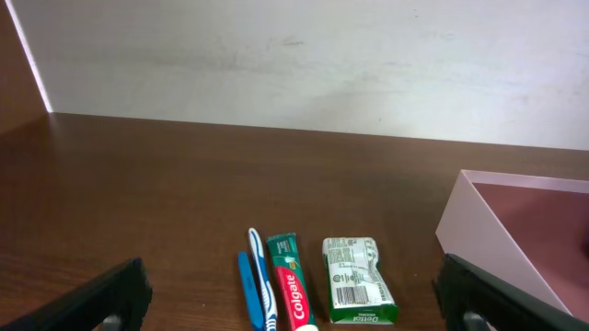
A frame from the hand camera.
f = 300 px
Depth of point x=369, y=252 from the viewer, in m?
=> Close to 0.297 m.
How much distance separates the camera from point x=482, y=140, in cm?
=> About 62.3 cm from the camera.
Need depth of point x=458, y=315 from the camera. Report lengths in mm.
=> Looks like 84 mm.
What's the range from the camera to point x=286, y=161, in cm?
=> About 51.1 cm.
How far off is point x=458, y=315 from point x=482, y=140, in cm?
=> Roughly 64.9 cm.
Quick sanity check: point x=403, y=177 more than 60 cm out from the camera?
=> No
